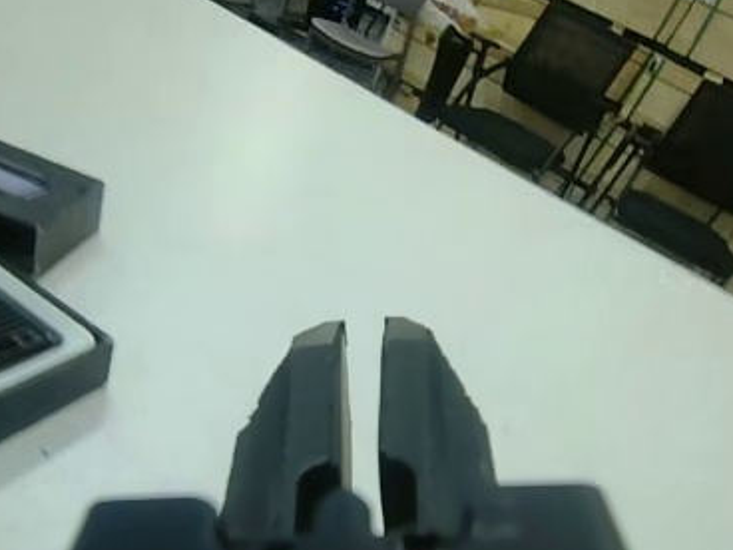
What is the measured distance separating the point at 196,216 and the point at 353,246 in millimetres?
92

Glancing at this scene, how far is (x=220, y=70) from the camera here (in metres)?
0.535

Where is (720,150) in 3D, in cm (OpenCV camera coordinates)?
(127.3, -44.2, 221.9)

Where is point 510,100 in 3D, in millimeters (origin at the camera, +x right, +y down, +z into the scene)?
(605, -720, 2609)

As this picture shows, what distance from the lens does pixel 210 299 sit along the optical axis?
0.861 feet

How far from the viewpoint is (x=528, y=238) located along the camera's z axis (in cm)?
48.8

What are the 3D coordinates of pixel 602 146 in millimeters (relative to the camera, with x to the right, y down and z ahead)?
(968, -519, 2531)

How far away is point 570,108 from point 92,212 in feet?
7.975

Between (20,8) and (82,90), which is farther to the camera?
(20,8)

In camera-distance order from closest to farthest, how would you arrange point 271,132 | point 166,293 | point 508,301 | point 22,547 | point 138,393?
point 22,547 < point 138,393 < point 166,293 < point 508,301 < point 271,132

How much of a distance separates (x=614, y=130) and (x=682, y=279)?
2.174 m

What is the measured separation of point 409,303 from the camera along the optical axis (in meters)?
0.327

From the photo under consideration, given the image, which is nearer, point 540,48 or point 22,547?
point 22,547

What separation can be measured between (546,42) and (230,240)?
2.495 meters

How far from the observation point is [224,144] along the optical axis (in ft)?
1.345

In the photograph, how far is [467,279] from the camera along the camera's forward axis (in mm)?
381

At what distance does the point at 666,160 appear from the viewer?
7.477 ft

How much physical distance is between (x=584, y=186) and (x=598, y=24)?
60.6cm

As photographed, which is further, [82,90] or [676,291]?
[676,291]

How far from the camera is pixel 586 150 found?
2479 millimetres

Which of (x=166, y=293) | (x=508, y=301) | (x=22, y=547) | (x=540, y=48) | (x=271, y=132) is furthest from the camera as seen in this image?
(x=540, y=48)

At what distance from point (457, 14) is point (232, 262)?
254.5 cm

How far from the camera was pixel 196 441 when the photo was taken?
19.3cm
